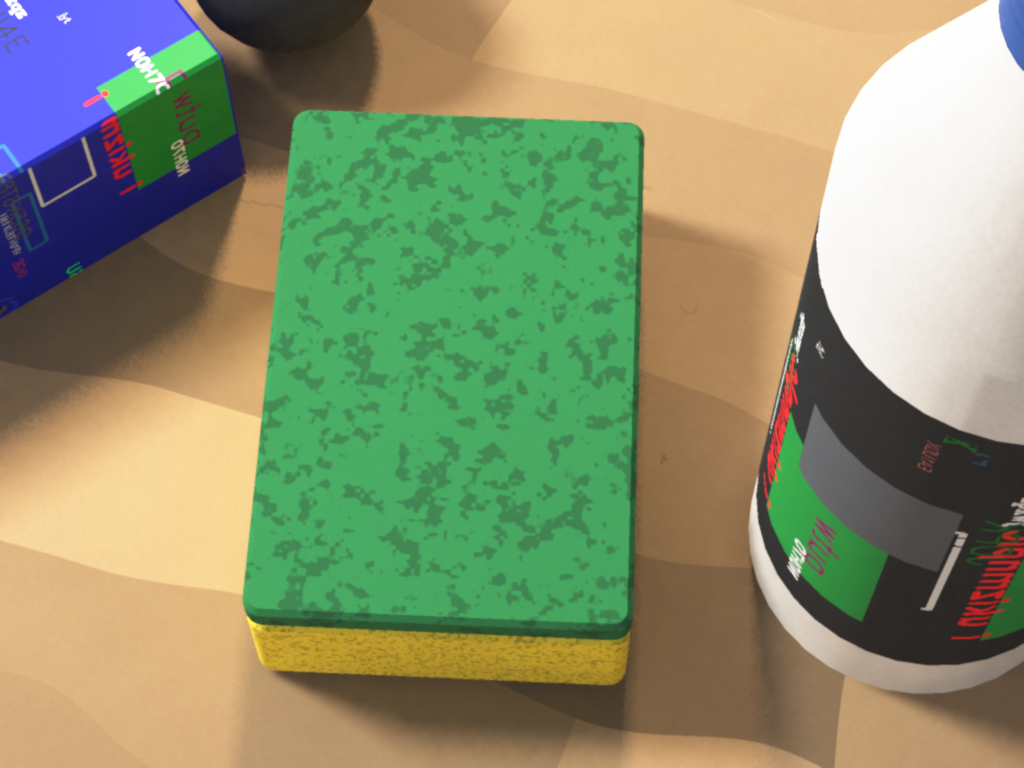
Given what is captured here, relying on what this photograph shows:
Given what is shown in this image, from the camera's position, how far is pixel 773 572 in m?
0.388

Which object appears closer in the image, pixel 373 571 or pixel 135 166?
pixel 373 571

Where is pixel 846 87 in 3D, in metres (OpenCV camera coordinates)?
(0.067, -0.059, 0.449)

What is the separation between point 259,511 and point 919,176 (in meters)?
0.141

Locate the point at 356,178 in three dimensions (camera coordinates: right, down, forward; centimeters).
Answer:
(-2.8, -3.7, 40.5)

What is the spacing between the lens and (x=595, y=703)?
391 millimetres

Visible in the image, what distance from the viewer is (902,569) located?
346mm

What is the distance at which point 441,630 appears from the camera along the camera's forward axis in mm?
370

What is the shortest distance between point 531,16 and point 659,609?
131 millimetres

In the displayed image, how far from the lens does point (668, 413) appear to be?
0.416 metres

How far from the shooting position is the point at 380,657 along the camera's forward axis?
15.09 inches

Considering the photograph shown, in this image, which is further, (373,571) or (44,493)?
(44,493)

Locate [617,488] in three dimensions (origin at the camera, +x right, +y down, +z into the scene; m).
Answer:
(0.018, 0.018, 0.377)

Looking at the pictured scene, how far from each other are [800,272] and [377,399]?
0.307 ft

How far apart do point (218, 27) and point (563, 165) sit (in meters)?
0.080

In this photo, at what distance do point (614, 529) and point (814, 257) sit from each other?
0.076m

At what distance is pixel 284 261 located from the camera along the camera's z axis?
39.7 centimetres

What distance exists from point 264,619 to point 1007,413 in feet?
0.442

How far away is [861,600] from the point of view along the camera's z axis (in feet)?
1.193

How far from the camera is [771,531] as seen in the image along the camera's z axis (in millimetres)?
380

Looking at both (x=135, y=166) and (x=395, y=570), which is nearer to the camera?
(x=395, y=570)
